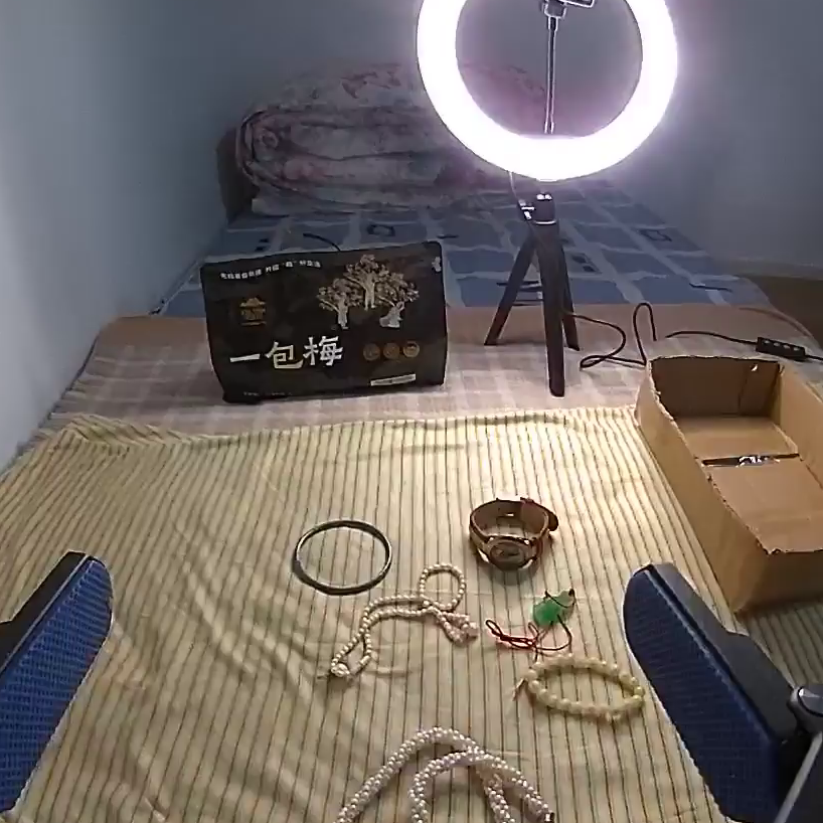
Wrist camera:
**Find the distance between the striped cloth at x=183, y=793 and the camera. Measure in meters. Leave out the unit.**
0.274

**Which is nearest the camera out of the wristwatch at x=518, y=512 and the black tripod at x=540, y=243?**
wristwatch

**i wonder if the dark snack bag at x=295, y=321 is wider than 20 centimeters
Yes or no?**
No.

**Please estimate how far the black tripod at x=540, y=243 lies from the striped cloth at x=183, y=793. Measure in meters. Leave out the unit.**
0.567

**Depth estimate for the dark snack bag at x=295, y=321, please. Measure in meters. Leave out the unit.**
0.602

